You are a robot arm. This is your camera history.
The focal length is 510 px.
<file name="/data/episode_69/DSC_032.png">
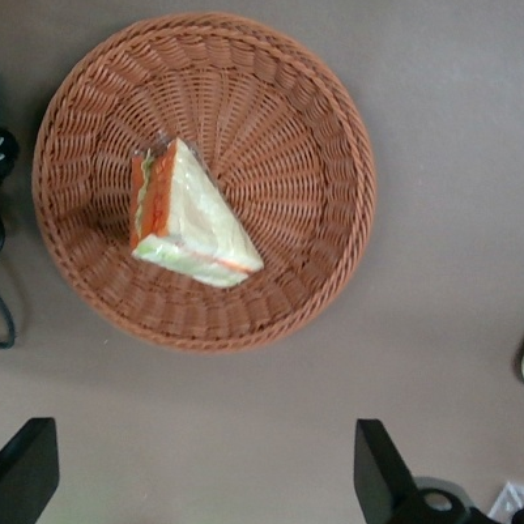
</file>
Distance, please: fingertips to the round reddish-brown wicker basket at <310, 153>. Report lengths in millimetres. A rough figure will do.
337 mm
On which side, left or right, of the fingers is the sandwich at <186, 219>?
Left
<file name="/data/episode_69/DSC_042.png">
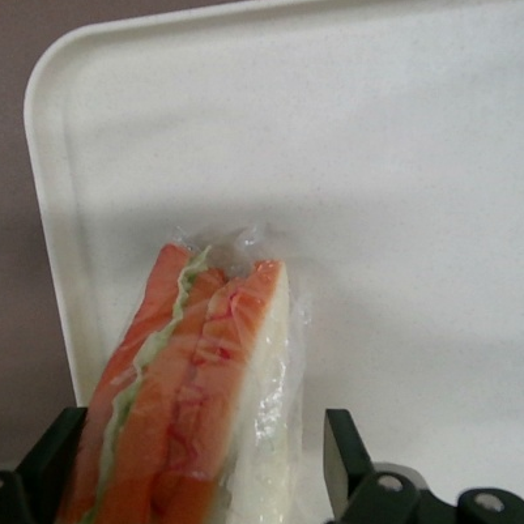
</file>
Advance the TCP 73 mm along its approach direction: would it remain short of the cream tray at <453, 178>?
No
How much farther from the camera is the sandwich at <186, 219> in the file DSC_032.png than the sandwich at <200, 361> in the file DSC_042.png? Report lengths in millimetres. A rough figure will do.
224 mm
